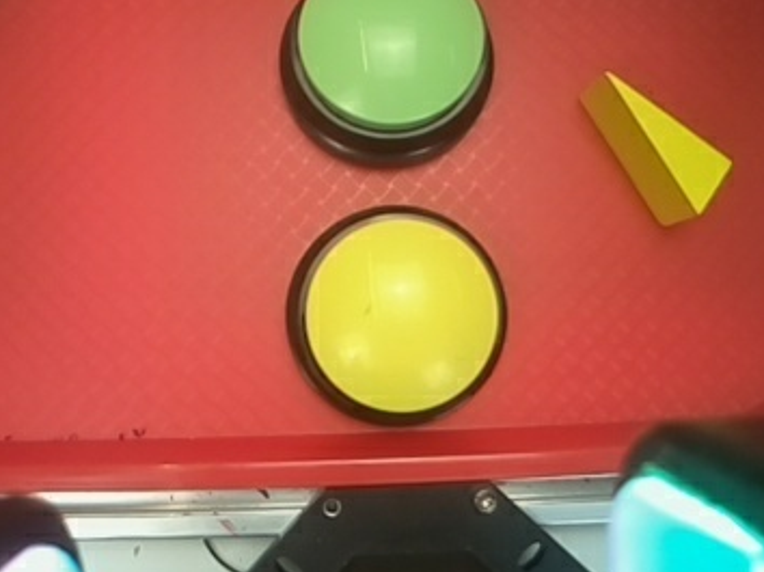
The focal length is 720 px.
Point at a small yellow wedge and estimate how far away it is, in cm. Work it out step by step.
Position in the image: (655, 150)
Endpoints: (582, 107), (708, 201)
Size in pixels = sqrt((708 - 582)^2 + (201 - 107)^2) = 157 px
Physical size: about 6.8 cm
Depth = focal length * physical size / size in pixels = 720 * 6.8 / 157 = 31.2 cm
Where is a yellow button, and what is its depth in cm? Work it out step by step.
Position in the image: (398, 311)
Endpoints: (349, 228), (453, 400)
Size in pixels = sqrt((453 - 349)^2 + (400 - 228)^2) = 201 px
Physical size: about 7.8 cm
Depth = focal length * physical size / size in pixels = 720 * 7.8 / 201 = 27.9 cm
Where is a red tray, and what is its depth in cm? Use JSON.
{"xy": [87, 275], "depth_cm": 30.9}
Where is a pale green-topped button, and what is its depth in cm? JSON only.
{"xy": [389, 48], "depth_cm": 28.2}
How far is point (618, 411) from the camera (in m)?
0.309
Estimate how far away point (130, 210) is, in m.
0.312
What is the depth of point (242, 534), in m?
0.304
